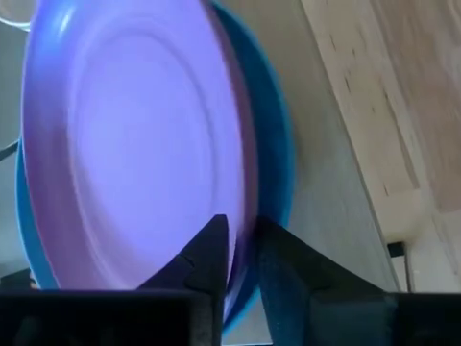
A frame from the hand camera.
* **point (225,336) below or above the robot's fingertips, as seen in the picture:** below
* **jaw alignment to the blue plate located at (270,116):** right 0.3 in and up 1.5 in
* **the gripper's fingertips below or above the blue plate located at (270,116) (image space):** below
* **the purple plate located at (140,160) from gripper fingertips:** 3.1 in
